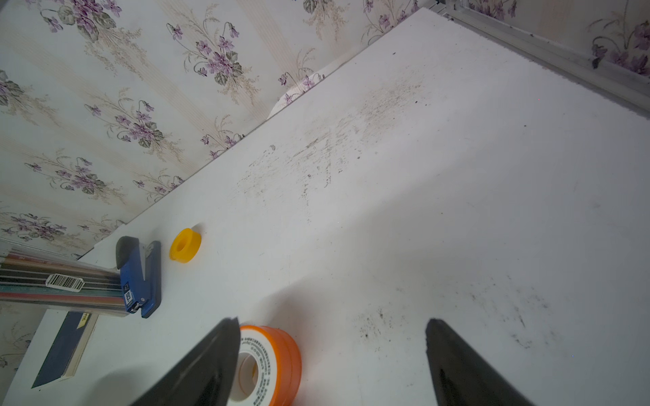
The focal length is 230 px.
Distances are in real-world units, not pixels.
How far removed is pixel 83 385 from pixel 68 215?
45.0 centimetres

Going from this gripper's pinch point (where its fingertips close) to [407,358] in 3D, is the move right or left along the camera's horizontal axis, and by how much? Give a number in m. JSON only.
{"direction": "right", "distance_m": 0.066}

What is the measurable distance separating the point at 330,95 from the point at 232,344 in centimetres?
41.7

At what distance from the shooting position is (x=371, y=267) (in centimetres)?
23.8

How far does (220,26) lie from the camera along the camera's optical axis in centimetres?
42.1

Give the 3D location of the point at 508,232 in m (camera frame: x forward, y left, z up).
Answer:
(0.195, -0.156, -0.025)

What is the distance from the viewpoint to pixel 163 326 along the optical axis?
1.143 feet

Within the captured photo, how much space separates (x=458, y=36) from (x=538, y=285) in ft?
1.114

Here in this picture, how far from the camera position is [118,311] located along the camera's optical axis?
1.297 ft

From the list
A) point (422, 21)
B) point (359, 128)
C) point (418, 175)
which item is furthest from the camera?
point (422, 21)

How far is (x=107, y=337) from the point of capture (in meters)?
0.410

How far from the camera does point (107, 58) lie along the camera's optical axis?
1.365ft

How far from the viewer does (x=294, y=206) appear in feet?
1.101

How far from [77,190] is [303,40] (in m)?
0.651

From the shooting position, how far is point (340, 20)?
45.4cm

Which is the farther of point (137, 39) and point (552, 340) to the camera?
point (137, 39)

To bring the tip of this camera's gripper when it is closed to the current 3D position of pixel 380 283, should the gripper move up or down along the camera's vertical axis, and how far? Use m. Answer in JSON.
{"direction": "down", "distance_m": 0.025}

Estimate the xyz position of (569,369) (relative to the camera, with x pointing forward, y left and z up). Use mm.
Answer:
(146, -156, -101)

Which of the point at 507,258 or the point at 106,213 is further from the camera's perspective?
the point at 106,213

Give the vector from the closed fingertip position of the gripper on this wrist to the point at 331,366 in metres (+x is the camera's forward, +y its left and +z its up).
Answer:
(0.117, -0.004, -0.093)

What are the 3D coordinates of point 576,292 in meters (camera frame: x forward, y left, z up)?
(0.160, -0.176, -0.060)

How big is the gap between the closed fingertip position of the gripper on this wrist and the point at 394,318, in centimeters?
13.5

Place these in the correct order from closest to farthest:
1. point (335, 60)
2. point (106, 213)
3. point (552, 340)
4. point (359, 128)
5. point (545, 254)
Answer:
1. point (552, 340)
2. point (545, 254)
3. point (359, 128)
4. point (335, 60)
5. point (106, 213)

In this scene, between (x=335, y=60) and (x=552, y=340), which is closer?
(x=552, y=340)

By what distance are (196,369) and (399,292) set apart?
0.184 m

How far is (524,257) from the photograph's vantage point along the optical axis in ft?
0.600

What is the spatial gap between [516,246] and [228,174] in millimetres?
468
